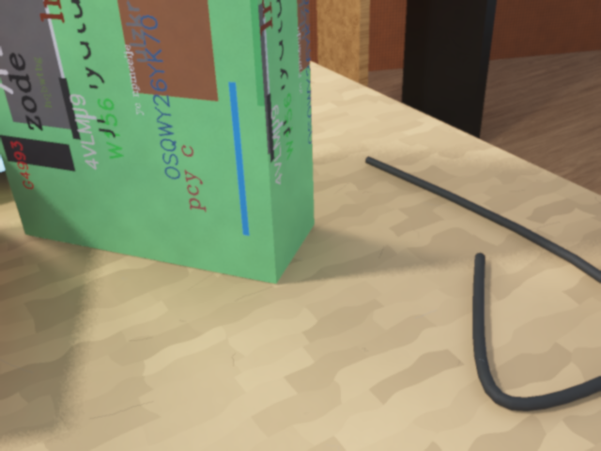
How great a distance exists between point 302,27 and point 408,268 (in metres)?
0.13

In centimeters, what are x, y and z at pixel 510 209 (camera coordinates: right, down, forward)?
(12.6, -0.9, 38.2)

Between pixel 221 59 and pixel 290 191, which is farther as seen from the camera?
pixel 290 191

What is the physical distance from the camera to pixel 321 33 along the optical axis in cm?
222.1

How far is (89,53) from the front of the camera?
293 mm

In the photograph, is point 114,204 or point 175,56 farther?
point 114,204

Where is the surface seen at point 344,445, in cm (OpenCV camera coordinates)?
(1.7, 8.3, 24.1)

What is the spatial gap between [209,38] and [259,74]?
26 millimetres

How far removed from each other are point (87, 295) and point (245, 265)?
0.08m

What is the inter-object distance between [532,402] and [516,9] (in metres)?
3.29

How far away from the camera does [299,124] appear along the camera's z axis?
1.054 feet

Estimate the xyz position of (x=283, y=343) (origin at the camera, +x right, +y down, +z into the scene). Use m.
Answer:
(-0.008, 0.054, 0.290)

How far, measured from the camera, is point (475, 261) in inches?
13.03

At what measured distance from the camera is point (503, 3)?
10.302ft

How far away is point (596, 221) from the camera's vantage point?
36.8 centimetres

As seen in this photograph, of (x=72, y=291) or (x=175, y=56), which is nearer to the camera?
(x=175, y=56)

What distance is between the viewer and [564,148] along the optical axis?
2377 millimetres

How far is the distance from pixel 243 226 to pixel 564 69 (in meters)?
3.21

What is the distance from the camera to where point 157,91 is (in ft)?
0.95

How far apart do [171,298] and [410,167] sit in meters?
0.20

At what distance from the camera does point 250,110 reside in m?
0.28
